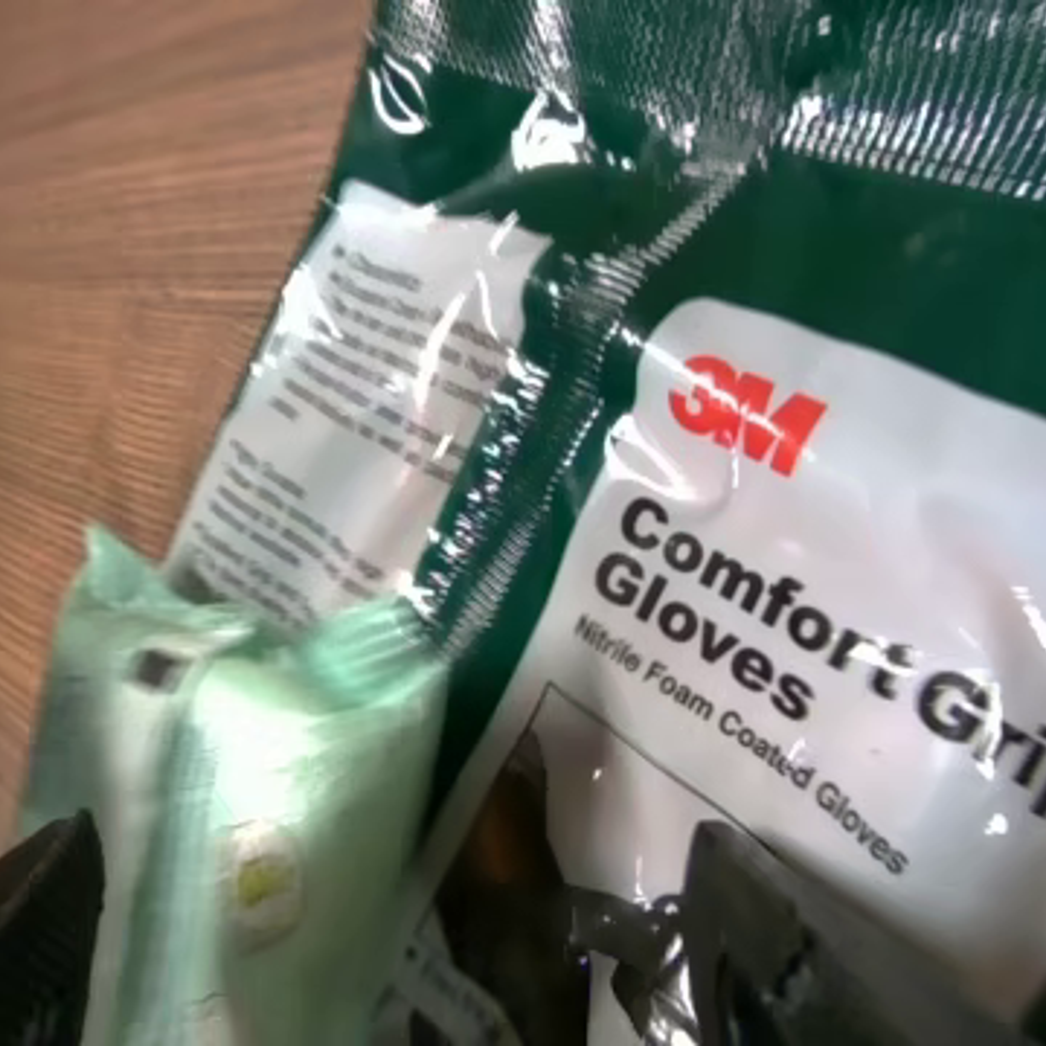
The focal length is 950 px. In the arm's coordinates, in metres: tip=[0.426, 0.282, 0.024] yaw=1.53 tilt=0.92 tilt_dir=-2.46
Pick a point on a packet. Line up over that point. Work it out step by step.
Packet: pixel (236, 739)
Spot straight below the gripper: (504, 848)
Offset right in the image ≈ -0.021 m
Offset up in the image ≈ 0.012 m
Image right, in the arm's axes = (cos(yaw), sin(yaw)) = (cos(1.53), sin(1.53)) = (0.041, 0.999)
Image up, in the arm's axes = (-sin(yaw), cos(yaw)) = (-0.999, 0.041)
Move = offset right × image right + offset up × image up = -0.021 × (0.041, 0.999) + 0.012 × (-0.999, 0.041) = (-0.013, -0.020) m
Goal = tip + move = (0.426, 0.282) + (-0.013, -0.020) = (0.413, 0.262) m
Distance to move = √((-0.013)² + (-0.020)²) = 0.024 m
Lined up already (within 0.02 m)? 0.024 ≥ 0.02, so no
